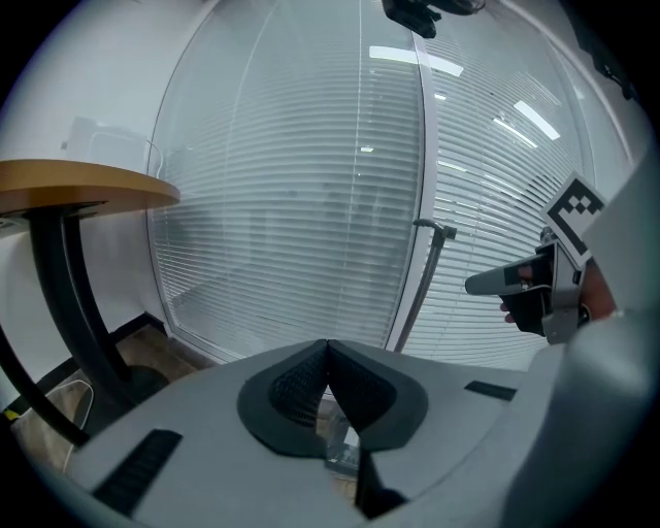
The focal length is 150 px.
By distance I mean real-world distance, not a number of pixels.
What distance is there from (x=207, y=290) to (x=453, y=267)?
75.3 centimetres

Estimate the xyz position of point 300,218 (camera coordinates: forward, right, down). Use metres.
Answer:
(0.357, -0.069, -0.108)

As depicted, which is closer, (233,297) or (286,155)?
(286,155)

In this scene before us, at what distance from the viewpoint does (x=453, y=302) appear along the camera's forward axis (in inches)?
13.94

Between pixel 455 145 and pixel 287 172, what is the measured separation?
42.1cm

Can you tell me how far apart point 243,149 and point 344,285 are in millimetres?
447

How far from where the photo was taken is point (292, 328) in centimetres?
44.0

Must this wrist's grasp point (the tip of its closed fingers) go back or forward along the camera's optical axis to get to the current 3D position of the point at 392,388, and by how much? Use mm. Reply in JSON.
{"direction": "back", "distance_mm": 59}

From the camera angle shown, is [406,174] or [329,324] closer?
[406,174]

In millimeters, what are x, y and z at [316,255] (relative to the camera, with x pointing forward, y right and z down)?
(374, -33, -20)

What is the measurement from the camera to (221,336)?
0.516 metres

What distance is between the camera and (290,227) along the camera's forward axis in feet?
1.199

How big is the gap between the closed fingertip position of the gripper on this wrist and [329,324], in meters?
0.327

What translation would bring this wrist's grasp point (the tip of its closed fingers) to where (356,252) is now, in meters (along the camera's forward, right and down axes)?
(0.249, 0.054, -0.080)

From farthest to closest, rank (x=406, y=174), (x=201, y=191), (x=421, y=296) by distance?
(x=201, y=191)
(x=406, y=174)
(x=421, y=296)

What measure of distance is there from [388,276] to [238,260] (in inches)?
15.94

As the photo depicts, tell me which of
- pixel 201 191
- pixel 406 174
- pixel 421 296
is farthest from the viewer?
pixel 201 191

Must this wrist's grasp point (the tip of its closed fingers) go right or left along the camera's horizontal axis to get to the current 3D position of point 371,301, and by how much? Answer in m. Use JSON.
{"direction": "right", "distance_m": 0.099}

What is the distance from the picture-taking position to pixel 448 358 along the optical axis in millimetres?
399

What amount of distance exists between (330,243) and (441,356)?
50.7 cm

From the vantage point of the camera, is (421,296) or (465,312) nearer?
(421,296)

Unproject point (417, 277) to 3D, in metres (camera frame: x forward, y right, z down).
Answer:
(0.350, 0.213, 0.035)

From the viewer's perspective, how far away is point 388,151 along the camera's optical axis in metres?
0.293

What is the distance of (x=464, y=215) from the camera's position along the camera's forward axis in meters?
0.303

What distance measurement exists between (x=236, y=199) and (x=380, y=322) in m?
0.506

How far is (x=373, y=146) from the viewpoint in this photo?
0.295m

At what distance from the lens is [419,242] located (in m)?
0.329
